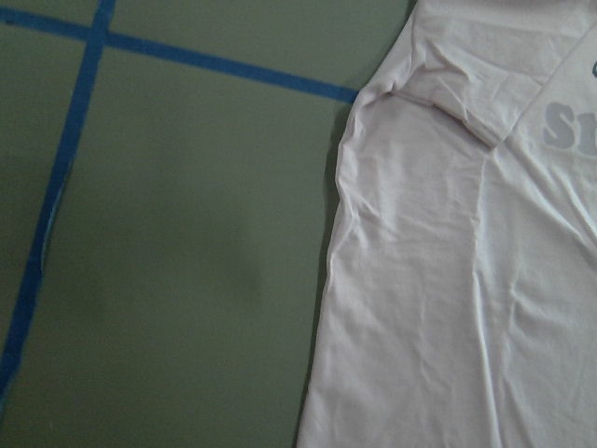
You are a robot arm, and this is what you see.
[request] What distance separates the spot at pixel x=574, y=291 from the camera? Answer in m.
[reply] Roughly 0.293 m from the viewpoint.
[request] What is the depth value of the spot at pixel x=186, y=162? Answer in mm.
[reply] That's 257 mm.
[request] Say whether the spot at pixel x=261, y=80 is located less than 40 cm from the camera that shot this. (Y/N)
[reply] Y.
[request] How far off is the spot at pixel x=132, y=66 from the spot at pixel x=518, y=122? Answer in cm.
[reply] Straight line: 25.5 cm.
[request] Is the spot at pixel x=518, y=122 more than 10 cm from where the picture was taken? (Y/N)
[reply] Y.
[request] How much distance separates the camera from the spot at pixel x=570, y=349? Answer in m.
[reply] The camera is 0.287 m from the spot at pixel x=570, y=349.
